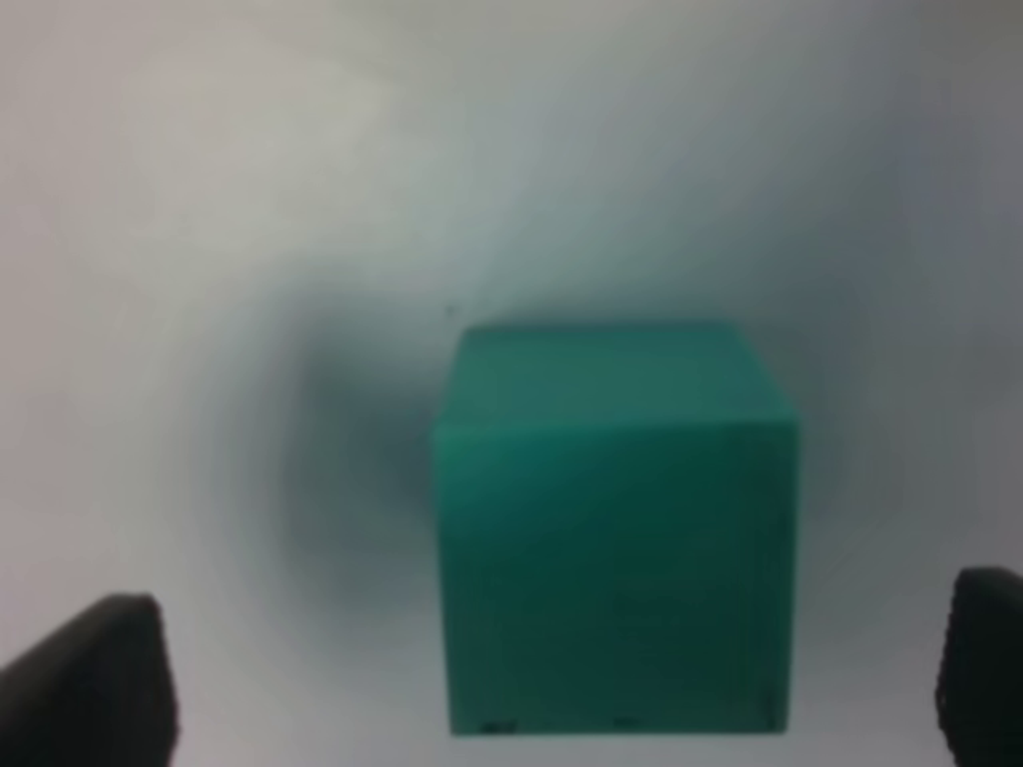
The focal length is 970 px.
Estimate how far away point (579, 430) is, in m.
0.10
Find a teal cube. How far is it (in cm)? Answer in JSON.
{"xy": [616, 529], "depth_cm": 10.5}
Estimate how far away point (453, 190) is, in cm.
12.8
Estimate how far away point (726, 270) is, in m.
0.13
